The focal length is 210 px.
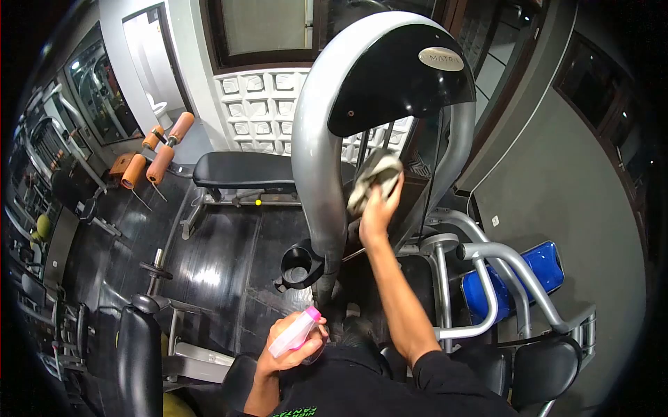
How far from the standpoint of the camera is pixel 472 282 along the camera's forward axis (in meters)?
1.010

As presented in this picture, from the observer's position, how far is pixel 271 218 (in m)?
1.687

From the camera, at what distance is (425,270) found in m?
1.530

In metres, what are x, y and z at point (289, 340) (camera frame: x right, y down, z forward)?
(-0.056, 0.160, 0.230)

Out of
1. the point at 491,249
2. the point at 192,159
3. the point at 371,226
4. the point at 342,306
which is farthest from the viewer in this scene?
the point at 192,159

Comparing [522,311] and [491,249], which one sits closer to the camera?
[491,249]

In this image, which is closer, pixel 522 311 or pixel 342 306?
pixel 522 311

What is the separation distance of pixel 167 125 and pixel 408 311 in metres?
3.409

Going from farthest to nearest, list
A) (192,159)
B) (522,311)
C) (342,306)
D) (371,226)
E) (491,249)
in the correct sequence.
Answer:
(192,159), (342,306), (522,311), (491,249), (371,226)

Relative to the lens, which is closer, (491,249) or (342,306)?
(491,249)

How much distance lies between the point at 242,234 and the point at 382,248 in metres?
1.485

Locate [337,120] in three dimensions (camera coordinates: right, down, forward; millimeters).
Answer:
(6, -137, 292)

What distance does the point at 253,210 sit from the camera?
1684 millimetres

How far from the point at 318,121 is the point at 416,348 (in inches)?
16.89

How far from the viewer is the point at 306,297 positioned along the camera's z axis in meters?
1.429

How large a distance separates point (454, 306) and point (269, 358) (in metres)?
1.351

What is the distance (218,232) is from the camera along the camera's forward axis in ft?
5.314

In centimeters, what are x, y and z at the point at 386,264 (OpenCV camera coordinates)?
(9.3, 9.0, 36.6)

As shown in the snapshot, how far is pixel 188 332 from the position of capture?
3.529 ft

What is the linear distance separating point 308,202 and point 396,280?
21.9 cm

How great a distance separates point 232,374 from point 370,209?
0.950 meters

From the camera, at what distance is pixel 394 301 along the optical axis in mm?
353

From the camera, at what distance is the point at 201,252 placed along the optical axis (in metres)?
1.501
